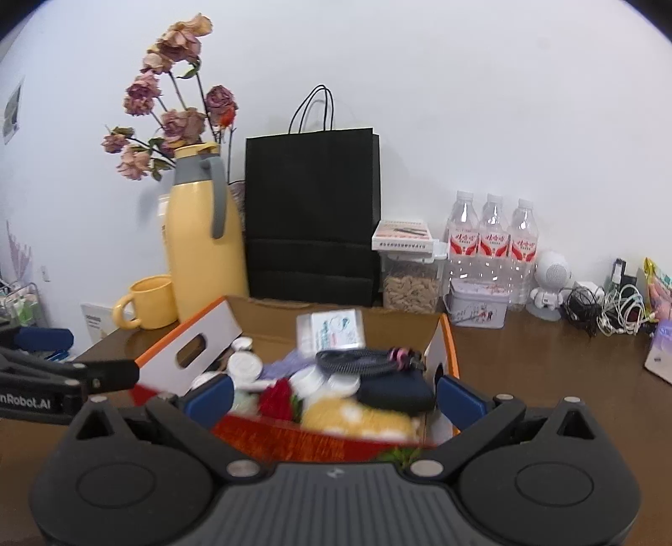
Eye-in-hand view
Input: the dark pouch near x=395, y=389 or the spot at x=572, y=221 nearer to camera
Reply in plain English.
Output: Depth-wise, of the dark pouch near x=395, y=389 and the spot at x=572, y=221, the nearer is the dark pouch near x=395, y=389.
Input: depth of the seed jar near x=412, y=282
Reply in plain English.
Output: The seed jar near x=412, y=282 has a depth from the camera of 0.517m.
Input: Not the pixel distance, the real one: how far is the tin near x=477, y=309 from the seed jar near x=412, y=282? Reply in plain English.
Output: A string stretched from the tin near x=477, y=309 to the seed jar near x=412, y=282 would measure 0.124m.
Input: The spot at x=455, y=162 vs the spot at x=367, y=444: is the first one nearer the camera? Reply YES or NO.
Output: NO.
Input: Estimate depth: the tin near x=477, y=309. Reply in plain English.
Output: The tin near x=477, y=309 lies at roughly 0.497m from the camera.
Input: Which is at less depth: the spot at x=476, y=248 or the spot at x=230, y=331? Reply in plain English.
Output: Of the spot at x=476, y=248 and the spot at x=230, y=331, the lower depth value goes to the spot at x=230, y=331.
